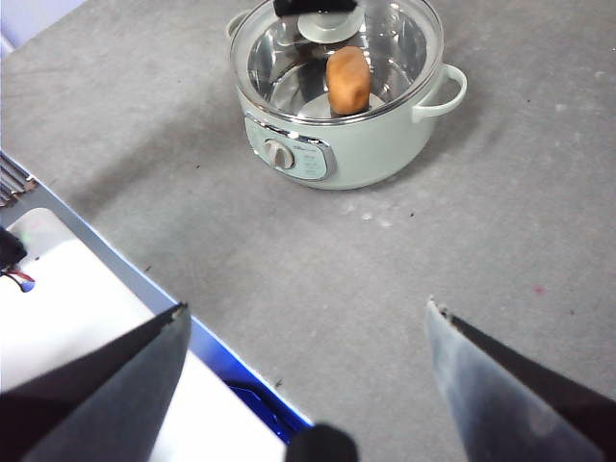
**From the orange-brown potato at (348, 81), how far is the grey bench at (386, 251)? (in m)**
0.203 m.

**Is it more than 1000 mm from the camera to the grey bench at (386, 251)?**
Nope.

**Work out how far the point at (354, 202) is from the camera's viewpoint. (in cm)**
54.3 cm.

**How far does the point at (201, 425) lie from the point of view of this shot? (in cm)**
44.2 cm.

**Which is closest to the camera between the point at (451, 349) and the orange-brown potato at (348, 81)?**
The point at (451, 349).

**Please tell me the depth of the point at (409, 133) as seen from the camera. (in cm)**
48.1 cm.

